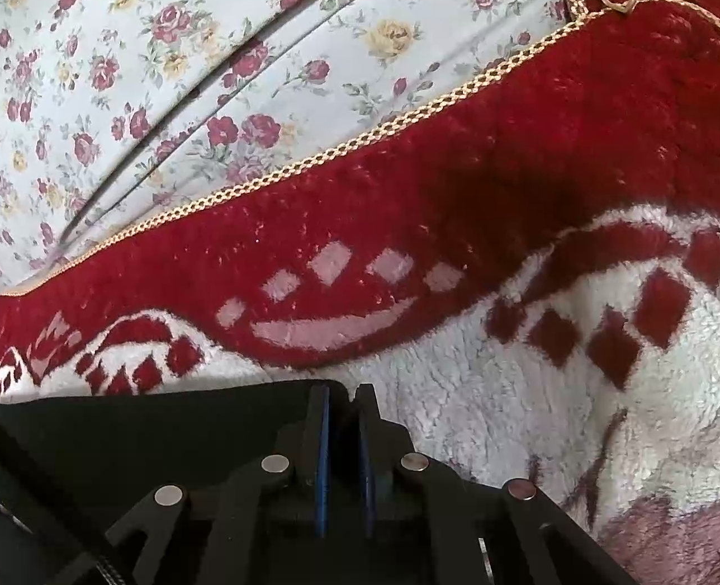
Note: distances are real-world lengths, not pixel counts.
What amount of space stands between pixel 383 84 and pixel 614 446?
213 millimetres

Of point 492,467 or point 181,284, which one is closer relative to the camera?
point 492,467

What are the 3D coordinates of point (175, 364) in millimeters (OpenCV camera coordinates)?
(-100, 39, 165)

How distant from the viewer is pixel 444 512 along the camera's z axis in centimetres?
6.2

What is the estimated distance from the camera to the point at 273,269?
0.608ft

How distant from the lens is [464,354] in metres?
0.141

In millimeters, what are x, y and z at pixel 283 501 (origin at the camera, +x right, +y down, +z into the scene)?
(-17, 49, 69)

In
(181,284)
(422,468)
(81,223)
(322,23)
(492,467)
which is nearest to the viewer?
(422,468)

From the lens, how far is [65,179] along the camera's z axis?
0.641 ft

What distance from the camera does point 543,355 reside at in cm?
13.2

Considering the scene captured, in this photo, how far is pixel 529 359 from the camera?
134 millimetres

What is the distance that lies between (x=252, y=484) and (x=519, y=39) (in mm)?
231

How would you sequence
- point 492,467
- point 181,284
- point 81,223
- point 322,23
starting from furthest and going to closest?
point 81,223, point 181,284, point 322,23, point 492,467

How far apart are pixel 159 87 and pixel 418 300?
20.0cm

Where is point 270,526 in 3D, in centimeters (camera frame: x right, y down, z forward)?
(-1.9, 5.3, 6.4)

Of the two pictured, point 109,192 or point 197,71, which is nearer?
point 197,71

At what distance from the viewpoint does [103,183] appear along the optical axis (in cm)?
20.0

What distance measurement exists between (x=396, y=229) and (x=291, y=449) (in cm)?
12.4

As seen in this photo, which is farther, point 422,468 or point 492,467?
point 492,467

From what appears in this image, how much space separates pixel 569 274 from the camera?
13.3cm

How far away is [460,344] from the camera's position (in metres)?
0.143

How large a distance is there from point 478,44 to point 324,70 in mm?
88
